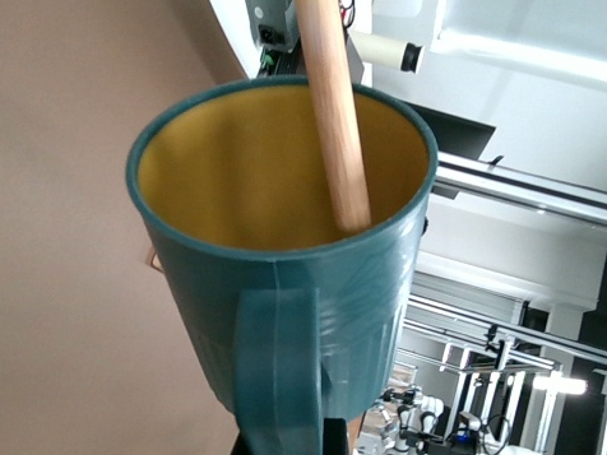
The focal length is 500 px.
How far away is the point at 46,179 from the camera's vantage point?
0.408 m

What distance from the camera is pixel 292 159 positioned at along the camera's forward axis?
167 mm

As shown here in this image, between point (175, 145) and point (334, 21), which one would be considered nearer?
point (334, 21)

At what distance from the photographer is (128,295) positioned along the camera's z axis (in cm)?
57.3

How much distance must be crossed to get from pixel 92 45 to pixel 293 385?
0.413m

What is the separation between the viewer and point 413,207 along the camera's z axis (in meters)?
0.114

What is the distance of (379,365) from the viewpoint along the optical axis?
144mm

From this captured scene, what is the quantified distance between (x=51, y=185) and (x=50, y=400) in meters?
0.216

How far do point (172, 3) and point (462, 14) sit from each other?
2898mm

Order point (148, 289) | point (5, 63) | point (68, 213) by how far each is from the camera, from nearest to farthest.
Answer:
point (5, 63) < point (68, 213) < point (148, 289)

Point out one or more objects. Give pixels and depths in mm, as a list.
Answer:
- wooden peg (328, 80): 128 mm

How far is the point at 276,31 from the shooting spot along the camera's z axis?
0.751 meters

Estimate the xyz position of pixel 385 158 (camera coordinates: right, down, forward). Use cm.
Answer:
(2.5, -2.1, 15.3)

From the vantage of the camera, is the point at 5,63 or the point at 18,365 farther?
the point at 18,365

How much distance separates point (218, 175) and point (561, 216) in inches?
26.73

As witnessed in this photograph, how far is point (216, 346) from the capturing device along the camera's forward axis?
126 mm

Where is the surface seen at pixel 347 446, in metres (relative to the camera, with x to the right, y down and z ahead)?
(0.013, 0.063, 0.138)

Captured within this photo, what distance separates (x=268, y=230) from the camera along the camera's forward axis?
7.18 inches
